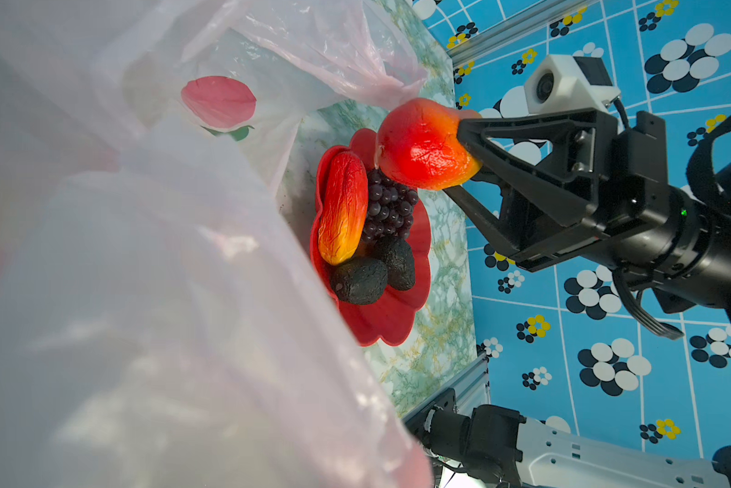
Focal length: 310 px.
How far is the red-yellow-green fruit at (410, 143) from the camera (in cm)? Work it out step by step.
Real span: about 5.3 cm
Edge pixels: (375, 141), (462, 146)
Apparent span = sqrt((462 - 375)^2 + (146 - 141)^2) = 87 px
Distance from the camera = focal length * real span / apparent span = 310 * 5.3 / 87 = 18.9 cm
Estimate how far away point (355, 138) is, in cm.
37.3
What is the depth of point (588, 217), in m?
0.162
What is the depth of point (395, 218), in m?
0.414
